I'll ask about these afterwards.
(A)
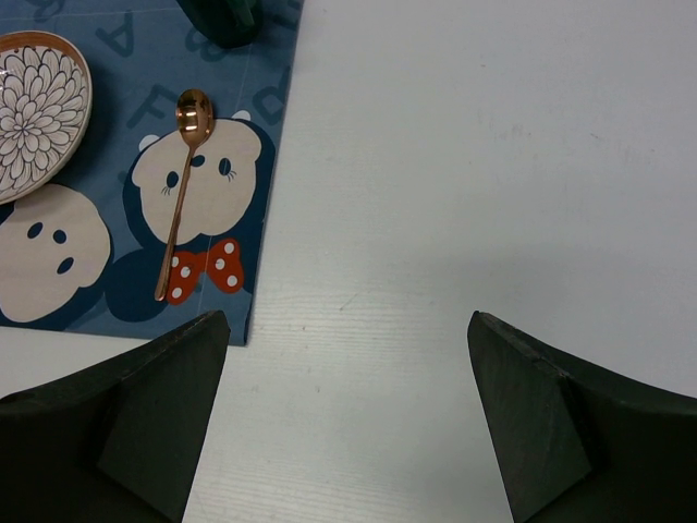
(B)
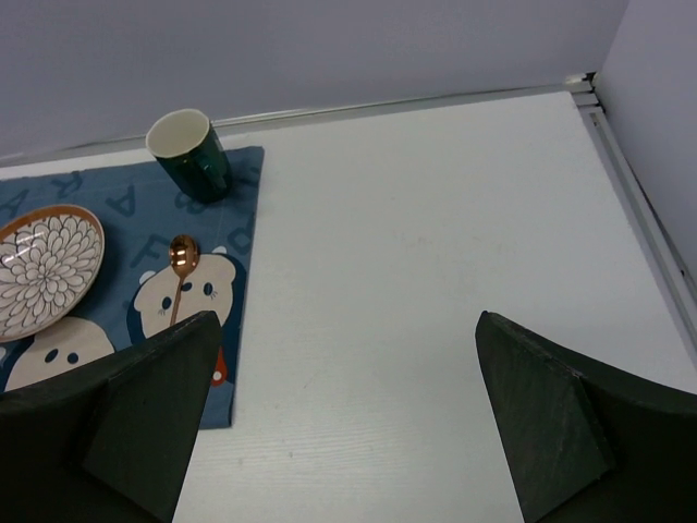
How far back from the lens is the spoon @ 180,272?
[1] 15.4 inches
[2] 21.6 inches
2
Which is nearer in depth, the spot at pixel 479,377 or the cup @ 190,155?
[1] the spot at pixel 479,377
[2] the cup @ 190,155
1
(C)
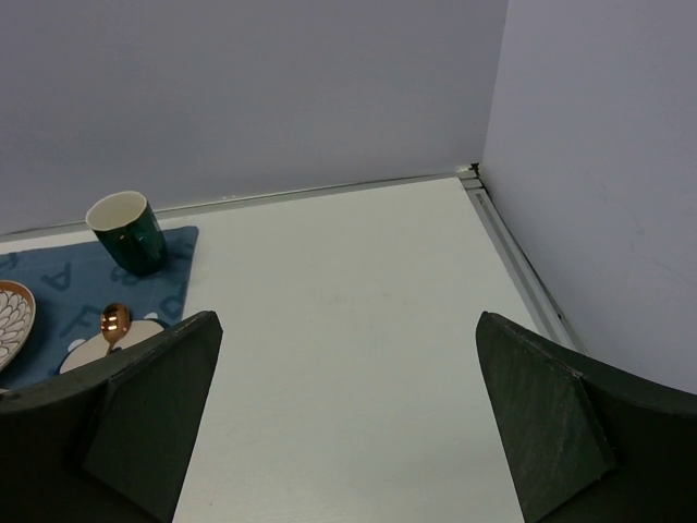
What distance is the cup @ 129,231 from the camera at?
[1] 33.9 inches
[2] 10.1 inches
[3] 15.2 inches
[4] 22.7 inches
4
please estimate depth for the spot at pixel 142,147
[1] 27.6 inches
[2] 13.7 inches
1
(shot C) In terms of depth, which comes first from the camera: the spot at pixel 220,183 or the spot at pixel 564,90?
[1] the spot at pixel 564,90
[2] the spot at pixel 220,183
1
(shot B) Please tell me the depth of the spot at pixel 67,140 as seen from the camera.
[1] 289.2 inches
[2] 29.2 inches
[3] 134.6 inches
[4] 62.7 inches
2
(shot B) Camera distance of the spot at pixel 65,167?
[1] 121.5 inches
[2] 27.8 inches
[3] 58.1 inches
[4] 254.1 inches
2
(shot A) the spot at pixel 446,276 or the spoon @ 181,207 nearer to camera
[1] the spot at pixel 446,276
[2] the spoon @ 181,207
1
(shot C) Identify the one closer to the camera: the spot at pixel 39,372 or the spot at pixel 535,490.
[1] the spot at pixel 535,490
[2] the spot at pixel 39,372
1
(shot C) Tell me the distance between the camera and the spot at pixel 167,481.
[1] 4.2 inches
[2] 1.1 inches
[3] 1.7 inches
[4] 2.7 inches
1
